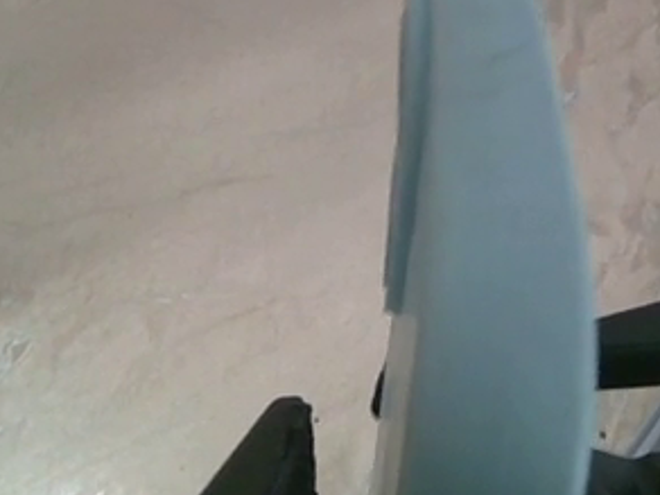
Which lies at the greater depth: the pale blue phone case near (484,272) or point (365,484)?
point (365,484)
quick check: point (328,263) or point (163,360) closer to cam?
point (163,360)
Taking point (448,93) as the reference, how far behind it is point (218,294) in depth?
8.6 inches
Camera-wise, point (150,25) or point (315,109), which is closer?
point (150,25)
